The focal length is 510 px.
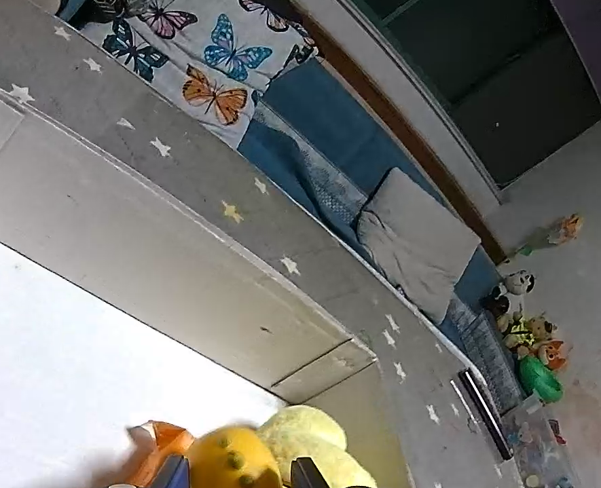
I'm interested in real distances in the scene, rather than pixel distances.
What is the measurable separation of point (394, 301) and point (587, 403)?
1898 millimetres

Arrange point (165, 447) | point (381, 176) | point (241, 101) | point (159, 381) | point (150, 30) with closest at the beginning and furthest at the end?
point (165, 447) < point (159, 381) < point (150, 30) < point (241, 101) < point (381, 176)

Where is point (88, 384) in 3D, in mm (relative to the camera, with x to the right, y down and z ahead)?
(-92, 59, 200)

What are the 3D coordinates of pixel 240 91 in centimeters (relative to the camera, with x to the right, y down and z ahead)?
(-17.6, -48.1, 153.2)

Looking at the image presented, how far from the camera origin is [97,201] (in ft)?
0.682

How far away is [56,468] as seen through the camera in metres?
0.161

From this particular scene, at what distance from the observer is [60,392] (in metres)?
0.186

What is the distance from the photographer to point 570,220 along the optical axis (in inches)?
99.80

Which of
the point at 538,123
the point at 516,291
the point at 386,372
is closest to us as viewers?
the point at 386,372

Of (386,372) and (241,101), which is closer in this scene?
(386,372)

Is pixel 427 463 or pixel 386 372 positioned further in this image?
pixel 386 372

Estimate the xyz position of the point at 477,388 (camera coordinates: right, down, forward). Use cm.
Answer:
(28.8, 21.8, 75.1)

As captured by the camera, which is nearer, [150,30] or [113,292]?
[113,292]

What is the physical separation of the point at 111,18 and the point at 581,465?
96.38 inches

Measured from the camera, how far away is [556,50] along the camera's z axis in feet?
8.605

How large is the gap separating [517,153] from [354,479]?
10.510 feet

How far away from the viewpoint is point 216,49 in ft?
4.755

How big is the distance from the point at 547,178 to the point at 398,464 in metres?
3.149

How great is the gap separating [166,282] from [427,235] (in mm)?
1990

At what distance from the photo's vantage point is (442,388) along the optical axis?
24.97 inches

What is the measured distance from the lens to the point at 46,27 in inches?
16.04

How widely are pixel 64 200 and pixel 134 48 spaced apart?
129.6 centimetres

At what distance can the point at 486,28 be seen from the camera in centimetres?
255.1
